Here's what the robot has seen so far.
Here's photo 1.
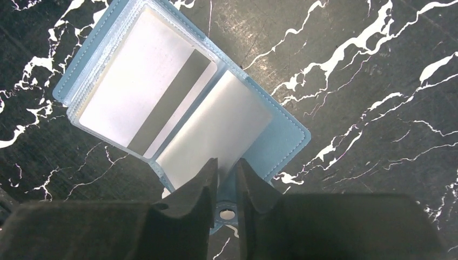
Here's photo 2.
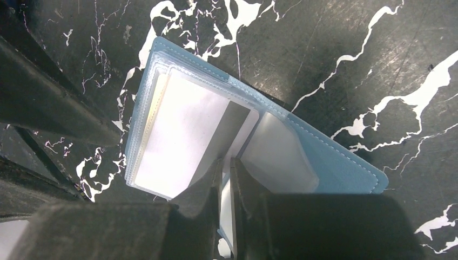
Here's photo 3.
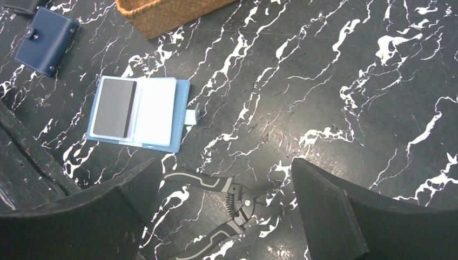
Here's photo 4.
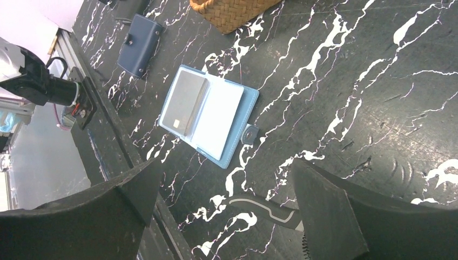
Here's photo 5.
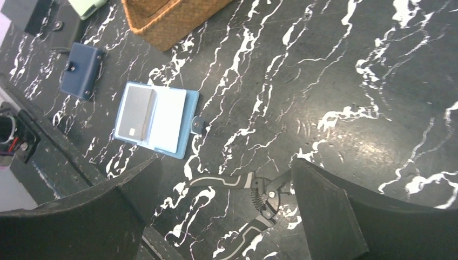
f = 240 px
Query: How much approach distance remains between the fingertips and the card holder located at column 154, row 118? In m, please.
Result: About 0.175 m.
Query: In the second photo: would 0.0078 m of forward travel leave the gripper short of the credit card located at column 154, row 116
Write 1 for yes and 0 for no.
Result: 1
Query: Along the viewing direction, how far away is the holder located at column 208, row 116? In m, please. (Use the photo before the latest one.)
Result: About 0.310 m.
